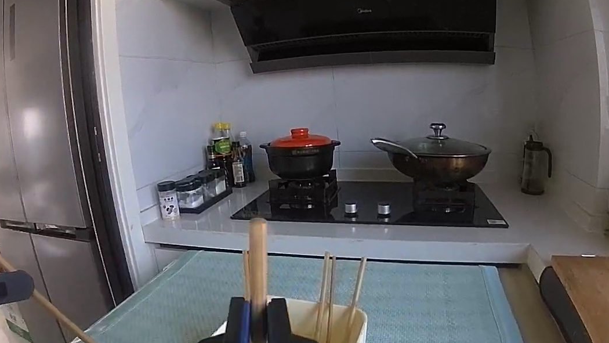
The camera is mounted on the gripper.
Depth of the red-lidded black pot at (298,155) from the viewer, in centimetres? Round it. 101 centimetres.
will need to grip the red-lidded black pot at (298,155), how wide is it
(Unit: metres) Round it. 0.20 metres.
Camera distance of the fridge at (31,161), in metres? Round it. 1.08 metres.
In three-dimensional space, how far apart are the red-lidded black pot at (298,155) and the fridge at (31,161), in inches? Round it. 36 inches.
